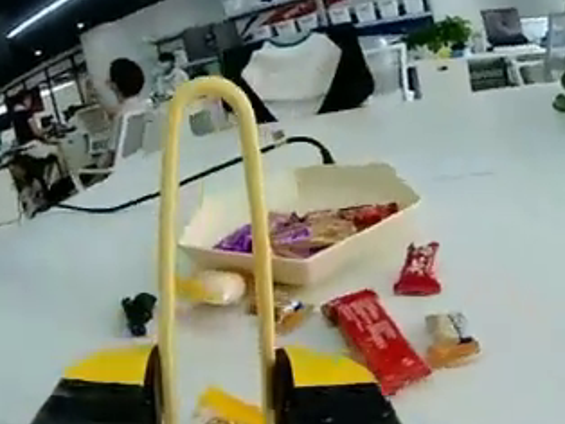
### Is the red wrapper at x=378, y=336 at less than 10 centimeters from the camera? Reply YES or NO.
NO

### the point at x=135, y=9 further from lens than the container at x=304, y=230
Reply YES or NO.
YES

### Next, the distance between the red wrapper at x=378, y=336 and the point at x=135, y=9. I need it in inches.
237.7 inches

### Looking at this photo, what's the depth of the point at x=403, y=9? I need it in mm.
4057 millimeters

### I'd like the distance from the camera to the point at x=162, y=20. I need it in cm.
485.8 centimeters

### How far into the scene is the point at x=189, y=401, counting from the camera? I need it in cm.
17.9 centimeters

